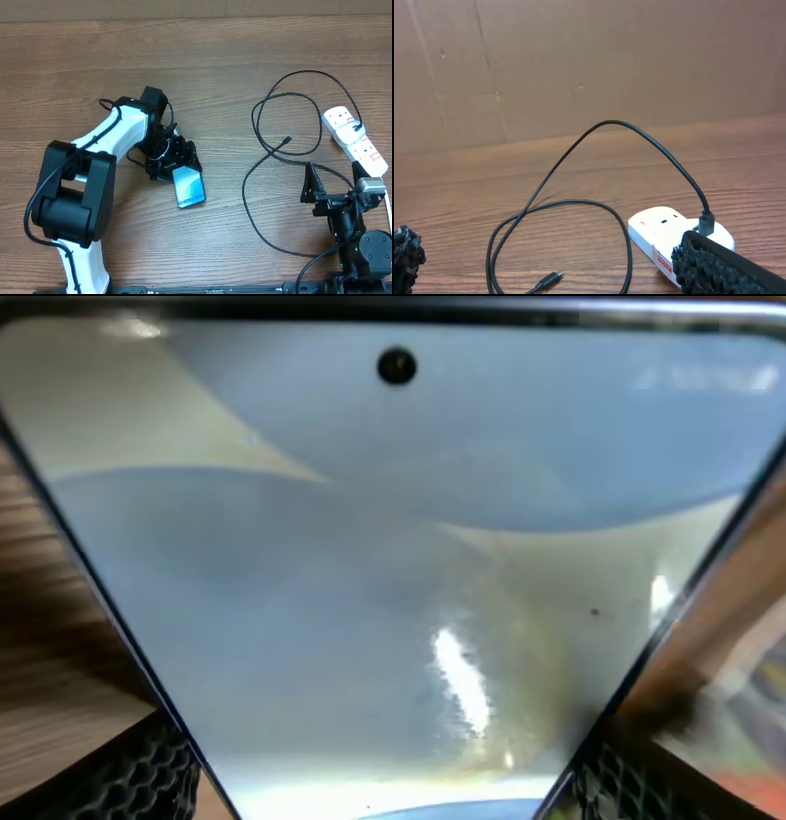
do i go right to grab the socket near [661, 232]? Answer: yes
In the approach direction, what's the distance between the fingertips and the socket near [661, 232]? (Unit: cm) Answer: 15.5
